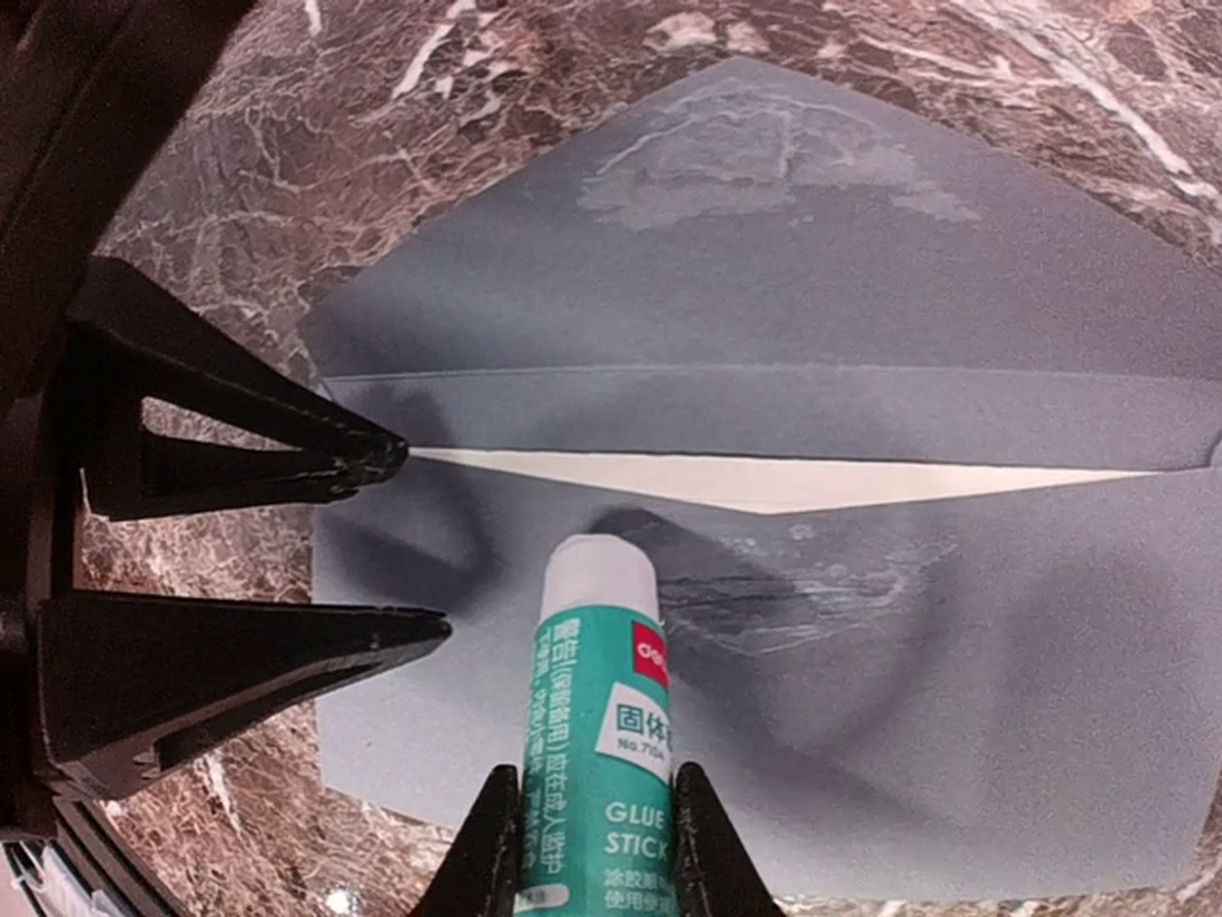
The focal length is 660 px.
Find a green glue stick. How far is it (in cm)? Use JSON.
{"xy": [596, 784], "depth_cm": 8.0}
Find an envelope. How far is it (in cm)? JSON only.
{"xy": [783, 335], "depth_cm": 12.1}
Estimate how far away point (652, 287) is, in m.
0.127
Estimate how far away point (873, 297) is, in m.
0.116
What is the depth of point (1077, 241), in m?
0.102
